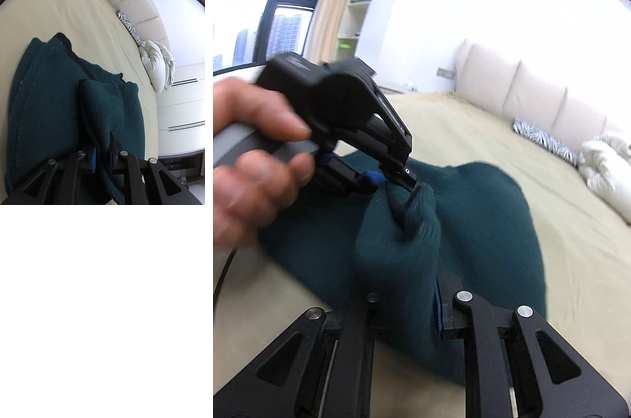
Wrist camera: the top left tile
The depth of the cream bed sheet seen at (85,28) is 20.0 cm.
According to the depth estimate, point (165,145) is 148.1 cm from the camera.
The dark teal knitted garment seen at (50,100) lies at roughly 9.2 cm from the camera.
